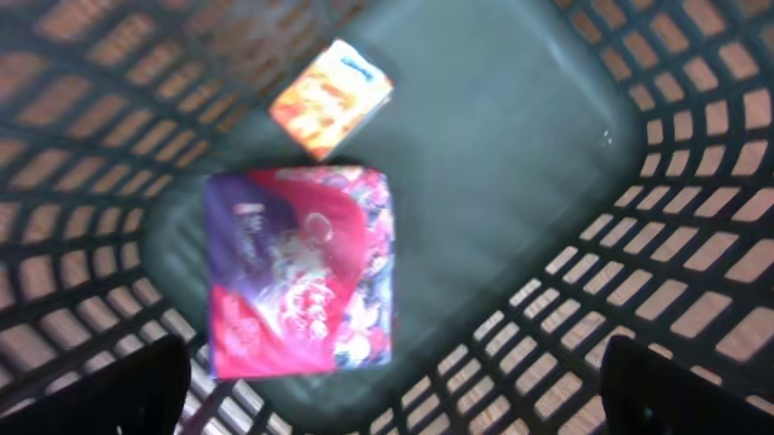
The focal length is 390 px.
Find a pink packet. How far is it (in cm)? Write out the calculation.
Position in the image: (300, 268)
Edges: (296, 166), (306, 374)
Size in pixels = sqrt((306 - 296)^2 + (374 - 166)^2) = 208 px
True size ≈ 13.0 cm
Depth = focal length * true size / size in pixels = 390 * 13.0 / 208 = 24.4 cm
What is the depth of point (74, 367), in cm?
19.4
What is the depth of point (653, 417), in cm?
7.0
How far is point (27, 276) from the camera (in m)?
0.19
